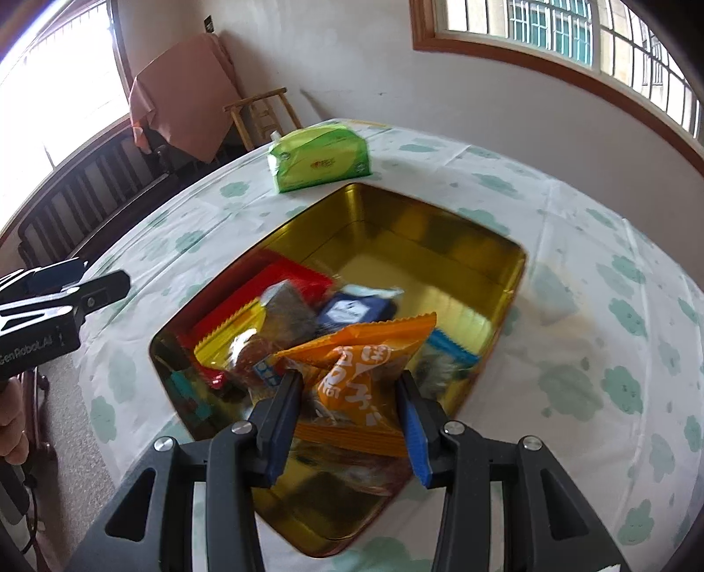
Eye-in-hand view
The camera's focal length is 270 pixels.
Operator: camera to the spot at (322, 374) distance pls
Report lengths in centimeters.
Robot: Approximately 10.7 centimeters
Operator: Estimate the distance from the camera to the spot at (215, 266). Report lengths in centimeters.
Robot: Approximately 26.5 centimeters
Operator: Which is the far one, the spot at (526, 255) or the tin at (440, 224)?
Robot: The tin at (440, 224)
